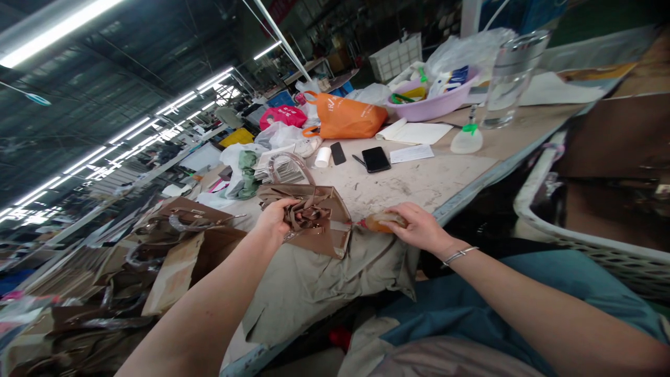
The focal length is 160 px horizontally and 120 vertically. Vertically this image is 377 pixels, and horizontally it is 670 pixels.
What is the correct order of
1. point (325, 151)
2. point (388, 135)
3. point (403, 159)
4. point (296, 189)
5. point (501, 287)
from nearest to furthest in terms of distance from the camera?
point (501, 287) → point (296, 189) → point (403, 159) → point (388, 135) → point (325, 151)

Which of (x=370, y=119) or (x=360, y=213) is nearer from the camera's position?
(x=360, y=213)

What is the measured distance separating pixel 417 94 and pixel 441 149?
0.368 metres

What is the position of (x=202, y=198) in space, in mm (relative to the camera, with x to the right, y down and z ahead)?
(-761, 37, 970)

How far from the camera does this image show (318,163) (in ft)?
2.265

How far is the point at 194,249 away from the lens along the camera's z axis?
1.650ft

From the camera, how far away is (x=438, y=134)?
532 millimetres

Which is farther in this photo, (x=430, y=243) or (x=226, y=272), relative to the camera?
(x=430, y=243)

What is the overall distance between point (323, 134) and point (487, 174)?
69.7 centimetres

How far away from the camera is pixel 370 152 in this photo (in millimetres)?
624

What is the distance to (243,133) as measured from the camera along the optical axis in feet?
12.170

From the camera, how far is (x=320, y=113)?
29.01 inches

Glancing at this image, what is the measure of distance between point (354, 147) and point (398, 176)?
0.317 meters

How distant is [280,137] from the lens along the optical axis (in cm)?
77.6

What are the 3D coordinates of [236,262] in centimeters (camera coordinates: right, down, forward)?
(-13.9, 13.5, 24.0)

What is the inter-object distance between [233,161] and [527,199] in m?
0.958

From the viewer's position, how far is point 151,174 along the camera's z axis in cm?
469.4

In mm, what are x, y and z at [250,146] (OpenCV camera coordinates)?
(-419, -323, 849)

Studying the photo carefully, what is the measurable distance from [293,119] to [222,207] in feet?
2.889

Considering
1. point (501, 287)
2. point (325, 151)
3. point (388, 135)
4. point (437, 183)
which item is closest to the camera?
point (501, 287)

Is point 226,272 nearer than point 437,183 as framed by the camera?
Yes

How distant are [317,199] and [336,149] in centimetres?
54.4

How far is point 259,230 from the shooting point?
0.280 metres
